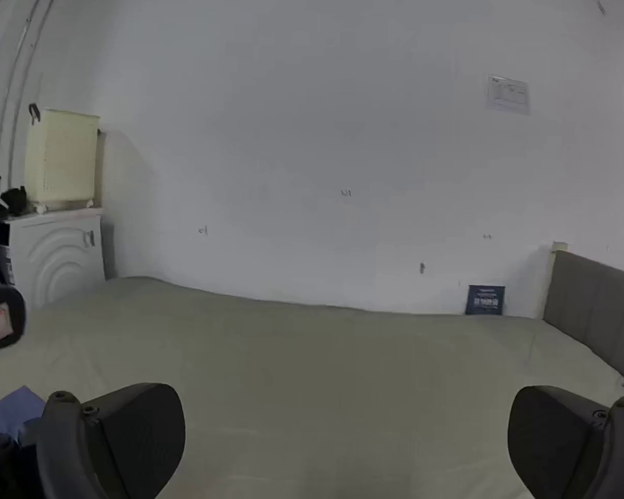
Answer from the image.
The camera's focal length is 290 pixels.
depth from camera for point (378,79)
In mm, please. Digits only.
1046
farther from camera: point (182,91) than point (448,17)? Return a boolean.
True
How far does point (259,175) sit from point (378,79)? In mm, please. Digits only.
636
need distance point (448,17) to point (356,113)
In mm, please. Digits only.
648
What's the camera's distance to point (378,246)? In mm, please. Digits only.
1157
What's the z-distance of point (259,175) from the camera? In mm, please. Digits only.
1208
